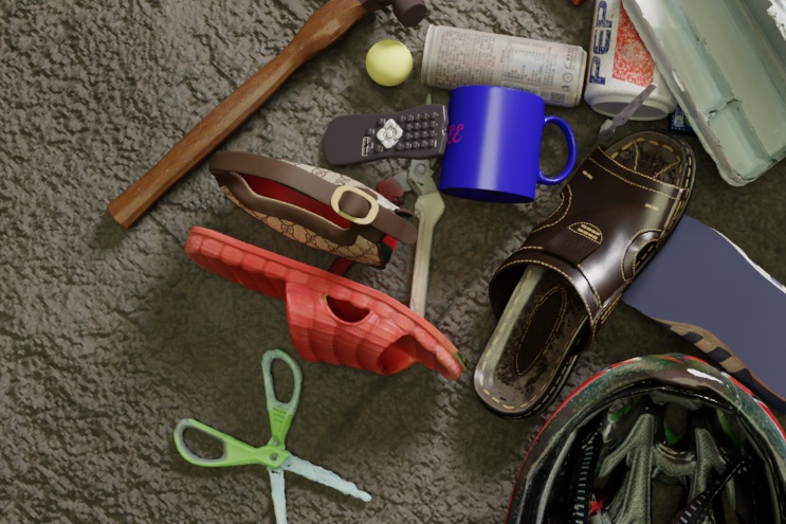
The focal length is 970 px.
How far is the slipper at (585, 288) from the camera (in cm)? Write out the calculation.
Opposite edges: (668, 133), (481, 402)
True span across the line of sight ≈ 26.1 cm
Apparent span = √((668 − 481)² + (402 − 133)²) = 328 px
Depth = focal length × true span ÷ apparent span = 970 × 26.1 ÷ 328 = 77.2 cm
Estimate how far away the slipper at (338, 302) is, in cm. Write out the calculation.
Opposite edges: (189, 257), (457, 351)
True span across the line of sight ≈ 22.5 cm
Apparent span = √((457 − 189)² + (351 − 257)²) = 284 px
Depth = focal length × true span ÷ apparent span = 970 × 22.5 ÷ 284 = 76.8 cm
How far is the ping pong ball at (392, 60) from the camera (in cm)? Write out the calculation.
Opposite edges: (365, 63), (413, 63)
True span across the line of sight ≈ 4.1 cm
Apparent span = 413 − 365 = 48 px
Depth = focal length × true span ÷ apparent span = 970 × 4.1 ÷ 48 = 82.9 cm
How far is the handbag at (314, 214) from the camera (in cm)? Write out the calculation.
Opposite edges: (209, 168), (416, 238)
True span across the line of sight ≈ 17.0 cm
Apparent span = √((416 − 209)² + (238 − 168)²) = 219 px
Depth = focal length × true span ÷ apparent span = 970 × 17.0 ÷ 219 = 75.3 cm
